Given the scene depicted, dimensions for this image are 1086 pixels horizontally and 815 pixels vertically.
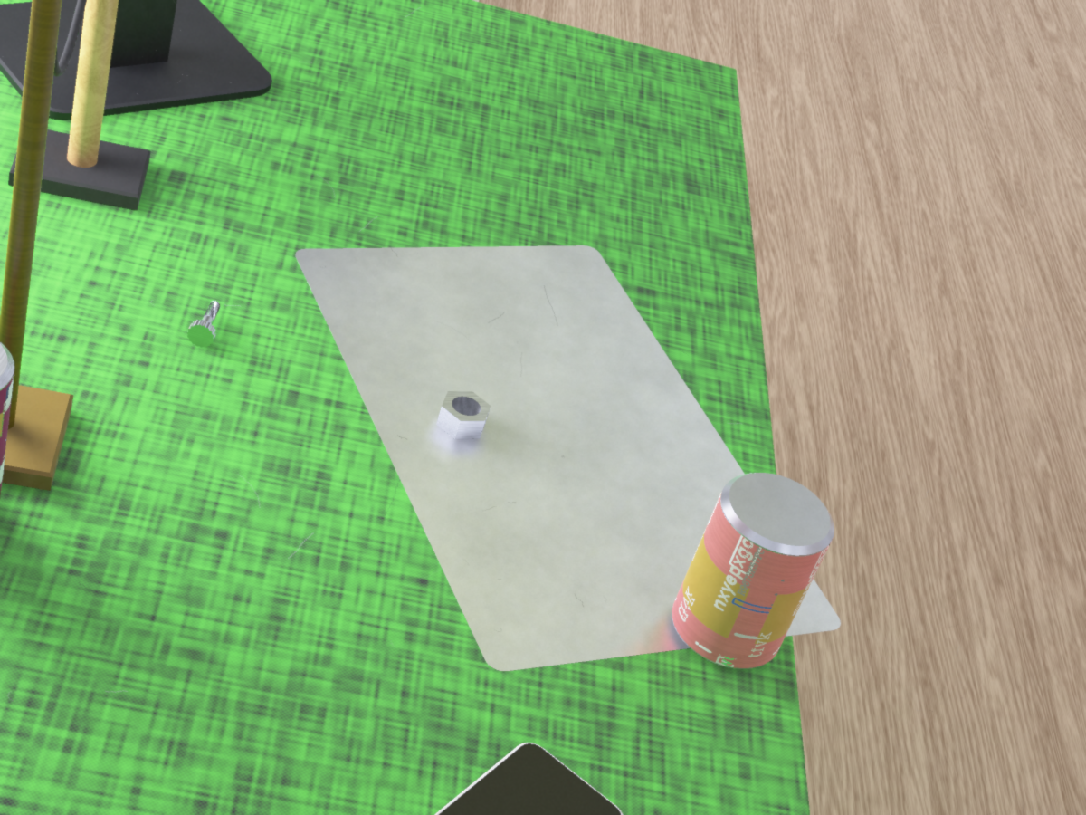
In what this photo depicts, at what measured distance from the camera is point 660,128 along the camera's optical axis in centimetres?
172.1

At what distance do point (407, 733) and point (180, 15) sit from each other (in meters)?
0.810

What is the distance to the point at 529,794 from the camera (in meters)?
1.046

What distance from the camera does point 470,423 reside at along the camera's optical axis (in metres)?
1.282

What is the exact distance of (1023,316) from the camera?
9.677 feet

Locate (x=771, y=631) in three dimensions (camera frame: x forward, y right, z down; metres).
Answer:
(1.160, 0.144, 0.141)

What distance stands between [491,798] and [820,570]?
4.399ft

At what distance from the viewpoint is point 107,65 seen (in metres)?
1.353

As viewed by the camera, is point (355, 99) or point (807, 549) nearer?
point (807, 549)

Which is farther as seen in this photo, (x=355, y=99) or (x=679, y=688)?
(x=355, y=99)

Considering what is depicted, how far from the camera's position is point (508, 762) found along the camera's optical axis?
3.479 feet

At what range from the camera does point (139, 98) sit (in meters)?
1.506

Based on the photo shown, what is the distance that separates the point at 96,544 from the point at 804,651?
124.3 cm

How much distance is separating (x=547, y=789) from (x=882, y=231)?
2131 millimetres

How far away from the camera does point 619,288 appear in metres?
1.491

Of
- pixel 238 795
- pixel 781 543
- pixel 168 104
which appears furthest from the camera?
pixel 168 104

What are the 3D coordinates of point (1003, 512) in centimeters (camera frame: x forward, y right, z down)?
(252.2, 62.9, 14.4)
